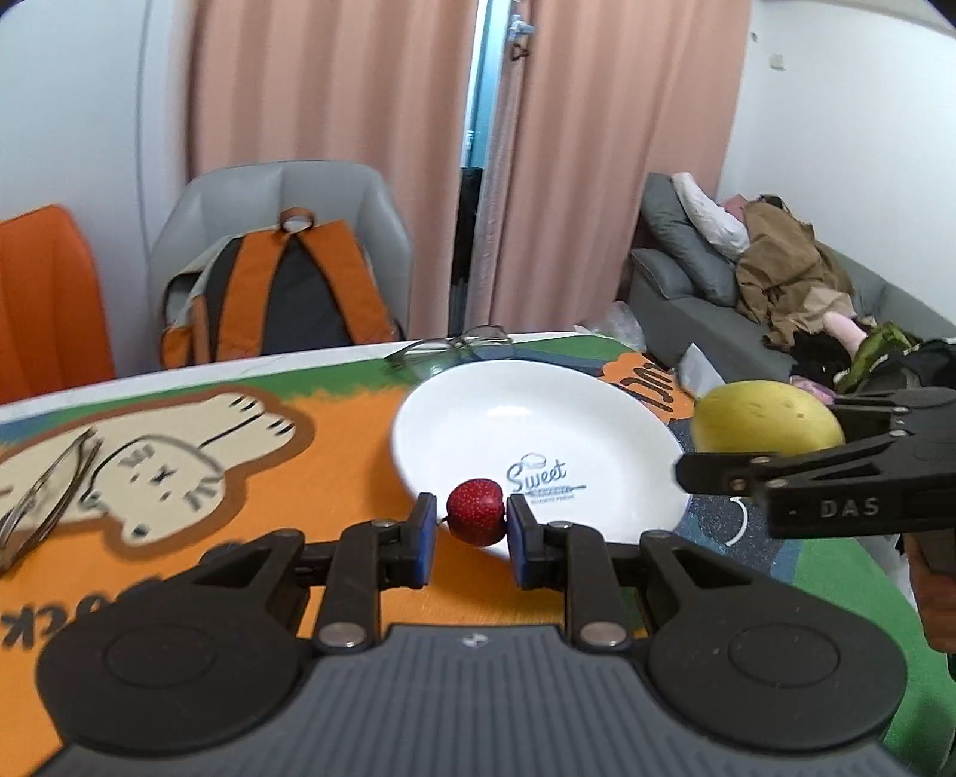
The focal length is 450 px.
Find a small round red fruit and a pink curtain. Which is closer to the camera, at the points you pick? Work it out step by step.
Small round red fruit: at (477, 511), depth ~ 14.4 cm
Pink curtain: at (335, 78), depth ~ 104.0 cm
Depths: 14.4 < 104.0
Answer: small round red fruit
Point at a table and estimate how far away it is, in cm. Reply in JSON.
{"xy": [335, 455], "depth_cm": 30.7}
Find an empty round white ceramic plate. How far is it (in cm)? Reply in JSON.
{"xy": [454, 419], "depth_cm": 32.3}
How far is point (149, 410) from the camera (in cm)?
31.1
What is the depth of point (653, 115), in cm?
155.0
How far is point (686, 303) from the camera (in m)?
1.733
